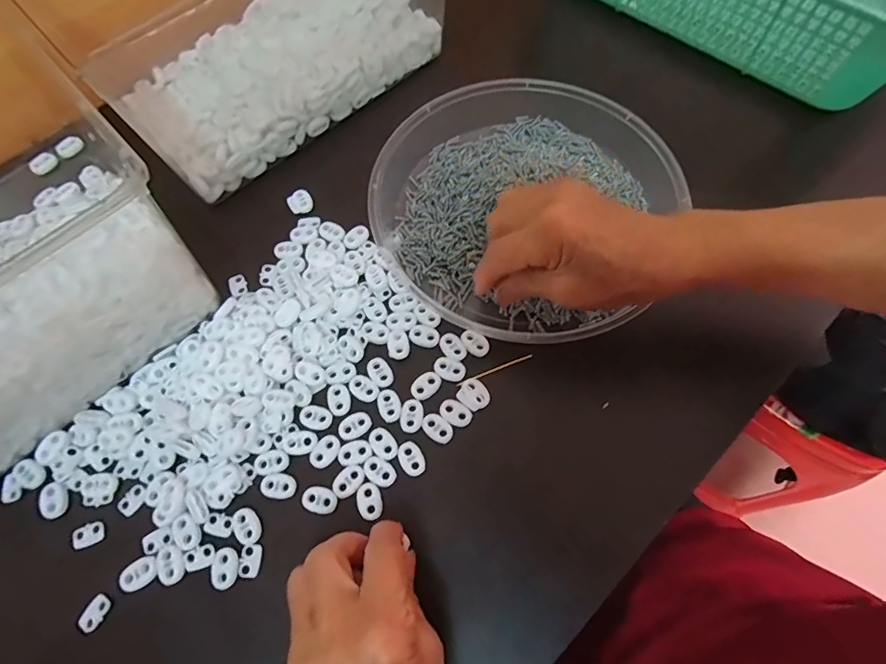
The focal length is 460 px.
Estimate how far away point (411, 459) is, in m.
0.300
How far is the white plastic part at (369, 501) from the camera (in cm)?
29.2
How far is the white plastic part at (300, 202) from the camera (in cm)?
38.6
